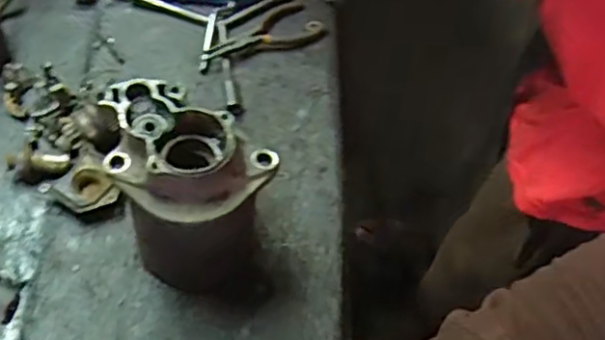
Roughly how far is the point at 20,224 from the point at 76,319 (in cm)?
12.1

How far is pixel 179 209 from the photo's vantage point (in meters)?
0.494

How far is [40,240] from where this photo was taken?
23.66 inches

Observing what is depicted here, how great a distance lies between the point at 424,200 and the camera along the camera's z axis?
154.0cm

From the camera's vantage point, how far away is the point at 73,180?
62.2cm

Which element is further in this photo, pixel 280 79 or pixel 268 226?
pixel 280 79

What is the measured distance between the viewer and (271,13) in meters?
0.799

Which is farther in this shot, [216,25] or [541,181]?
[216,25]

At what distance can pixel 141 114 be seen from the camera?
52.4 cm

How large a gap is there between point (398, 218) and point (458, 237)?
732 mm

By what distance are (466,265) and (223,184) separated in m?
0.420

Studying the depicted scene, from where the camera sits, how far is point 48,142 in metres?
0.661

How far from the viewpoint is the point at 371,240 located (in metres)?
1.533

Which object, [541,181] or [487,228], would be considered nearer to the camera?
[541,181]

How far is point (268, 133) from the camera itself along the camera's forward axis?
27.83 inches

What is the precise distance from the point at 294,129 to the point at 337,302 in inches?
8.01

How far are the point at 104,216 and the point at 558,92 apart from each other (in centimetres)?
44.8

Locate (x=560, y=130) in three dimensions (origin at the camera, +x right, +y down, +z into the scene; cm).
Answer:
(23.2, -3.6, 65.3)

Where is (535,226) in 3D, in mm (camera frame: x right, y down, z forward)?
(234, 59, 724)

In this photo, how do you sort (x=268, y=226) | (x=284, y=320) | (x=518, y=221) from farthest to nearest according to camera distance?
(x=518, y=221), (x=268, y=226), (x=284, y=320)

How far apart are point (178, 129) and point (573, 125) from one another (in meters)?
0.359

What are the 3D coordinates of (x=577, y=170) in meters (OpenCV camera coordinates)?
(0.240, 0.000, 0.633)

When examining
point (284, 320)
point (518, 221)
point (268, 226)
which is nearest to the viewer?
point (284, 320)
